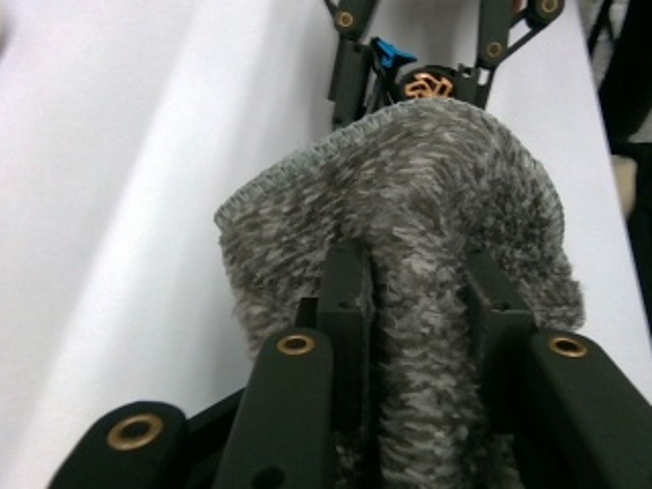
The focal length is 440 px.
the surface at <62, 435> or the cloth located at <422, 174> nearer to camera The cloth located at <422, 174>, it seems.
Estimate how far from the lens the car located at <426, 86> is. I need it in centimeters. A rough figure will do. It's about 15 cm away.
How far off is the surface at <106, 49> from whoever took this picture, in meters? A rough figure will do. Somewhere near 0.24 m.
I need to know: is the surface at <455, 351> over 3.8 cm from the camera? yes
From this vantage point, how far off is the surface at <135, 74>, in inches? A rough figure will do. The surface at <135, 74> sits about 9 in away.
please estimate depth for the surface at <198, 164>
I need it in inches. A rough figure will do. Depth: 8 in.
